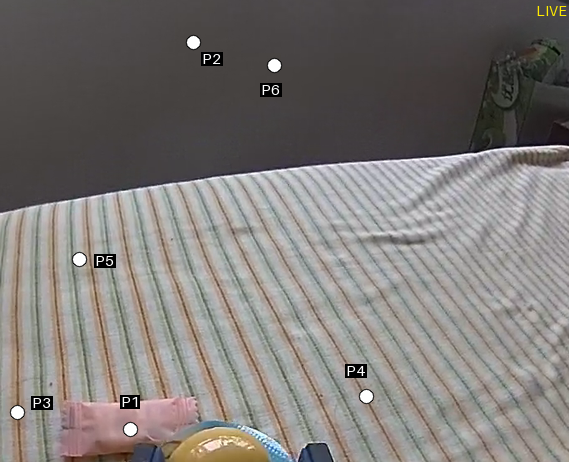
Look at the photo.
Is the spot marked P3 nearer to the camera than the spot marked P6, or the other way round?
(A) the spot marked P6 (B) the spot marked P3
B

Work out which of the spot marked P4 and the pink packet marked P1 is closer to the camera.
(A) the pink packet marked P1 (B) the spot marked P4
A

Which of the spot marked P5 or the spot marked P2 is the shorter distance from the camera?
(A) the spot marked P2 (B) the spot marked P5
B

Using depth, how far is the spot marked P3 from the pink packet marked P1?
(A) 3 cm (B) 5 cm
B

